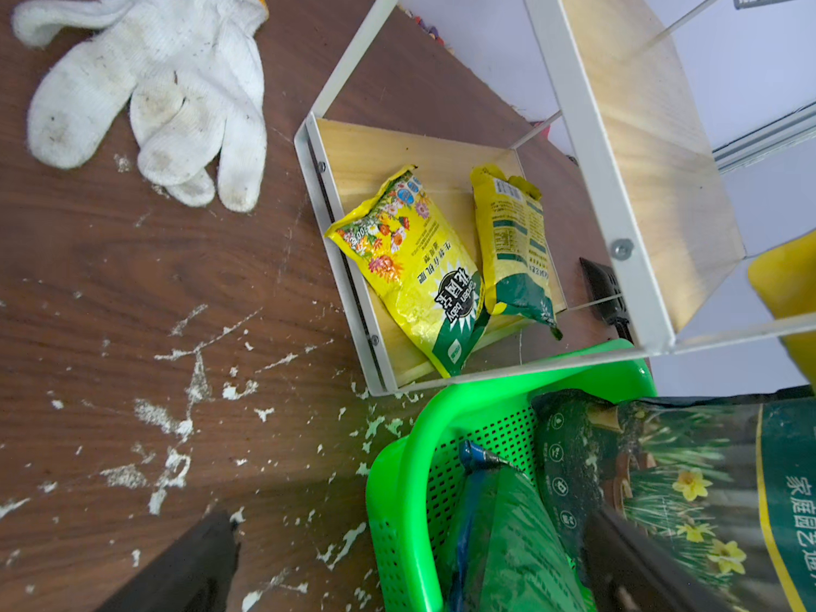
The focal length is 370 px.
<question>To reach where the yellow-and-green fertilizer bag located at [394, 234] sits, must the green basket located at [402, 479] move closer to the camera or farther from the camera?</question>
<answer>Farther.</answer>
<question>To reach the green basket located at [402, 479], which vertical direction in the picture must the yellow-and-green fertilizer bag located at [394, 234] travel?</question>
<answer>Down.</answer>
